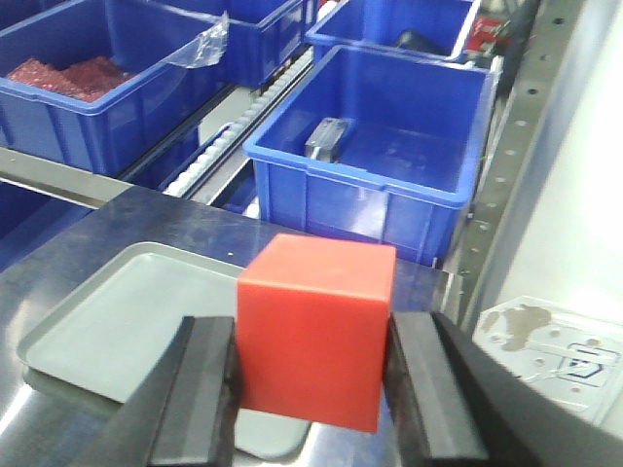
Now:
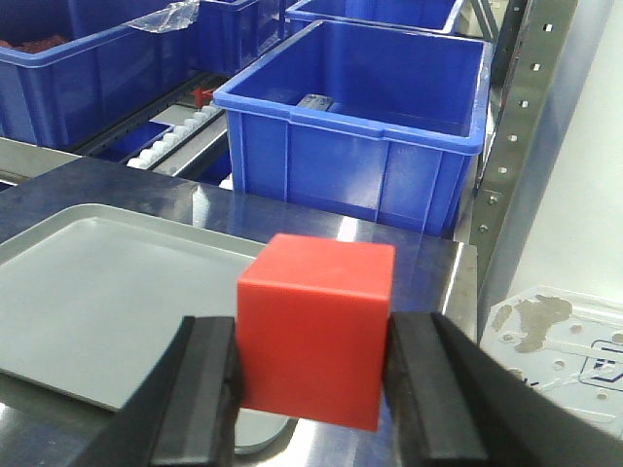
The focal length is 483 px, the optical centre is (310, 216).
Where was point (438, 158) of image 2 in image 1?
[430, 209]
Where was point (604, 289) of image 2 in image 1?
[581, 302]
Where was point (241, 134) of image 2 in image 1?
[267, 178]
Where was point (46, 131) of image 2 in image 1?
[100, 162]
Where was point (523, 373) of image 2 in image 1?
[508, 367]
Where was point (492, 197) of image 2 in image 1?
[481, 227]
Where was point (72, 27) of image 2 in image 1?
[111, 43]
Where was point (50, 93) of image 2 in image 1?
[103, 132]
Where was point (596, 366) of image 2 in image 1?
[571, 364]
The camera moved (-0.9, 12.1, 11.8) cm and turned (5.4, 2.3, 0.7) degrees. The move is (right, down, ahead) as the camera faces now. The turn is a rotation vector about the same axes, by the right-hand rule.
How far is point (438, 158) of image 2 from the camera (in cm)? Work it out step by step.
In image 1: (430, 209)
Lens distortion: small
Corrected for the turn = (430, 209) rotated by (-5.4, -2.3, -0.7) degrees = (410, 253)
Disparity in y = 253 - 158 = 95 px
Pixels from centre = 253 - 216 = 37 px
Depth = (focal length * move down - pixels from centre * move ahead) / disparity = (483 * 12.1 - 37 * 11.8) / 95 = (5844.3 - 436.6) / 95 = 5407.7 / 95 = 56.9 cm
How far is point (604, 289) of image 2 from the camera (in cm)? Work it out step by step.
In image 1: (581, 302)
Lens distortion: small
Corrected for the turn = (581, 302) rotated by (-5.4, -2.3, -0.7) degrees = (563, 344)
Disparity in y = 344 - 289 = 55 px
Pixels from centre = 344 - 216 = 128 px
Depth = (focal length * move down - pixels from centre * move ahead) / disparity = (483 * 12.1 - 128 * 11.8) / 55 = (5844.3 - 1510.4) / 55 = 4333.9 / 55 = 78.8 cm
